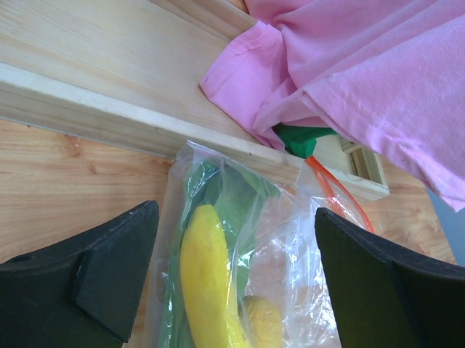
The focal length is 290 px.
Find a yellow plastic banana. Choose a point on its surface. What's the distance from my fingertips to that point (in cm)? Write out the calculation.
Where the fingertips would meet: at (235, 212), depth ≈ 14.9 cm
Yellow plastic banana: at (208, 275), depth ≈ 18.5 cm
Ahead = object depth − fingertip depth = 18.5 − 14.9 = 3.6 cm
Right of the fingertips ≈ -1.8 cm
Down from the fingertips ≈ 4.6 cm
Distance = √(ahead² + right² + down²) = √(3.6² + (-1.8)² + 4.6²) = 6.1 cm
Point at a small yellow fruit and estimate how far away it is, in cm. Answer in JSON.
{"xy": [261, 322], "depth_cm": 23.4}
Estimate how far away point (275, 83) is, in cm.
45.8
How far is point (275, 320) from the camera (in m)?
0.243
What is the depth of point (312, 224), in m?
0.265
